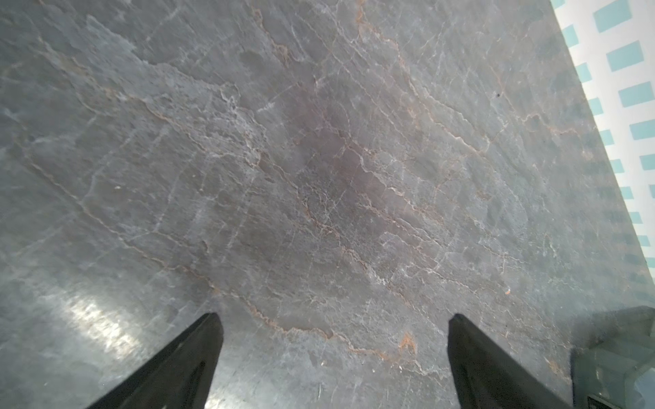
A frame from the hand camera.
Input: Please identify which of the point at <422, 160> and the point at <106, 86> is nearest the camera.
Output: the point at <106, 86>
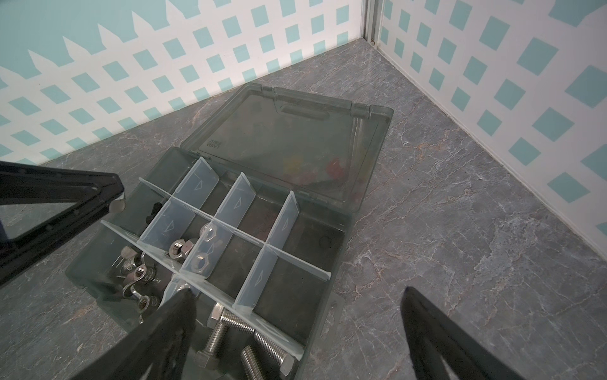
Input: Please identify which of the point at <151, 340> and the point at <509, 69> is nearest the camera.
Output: the point at <151, 340>
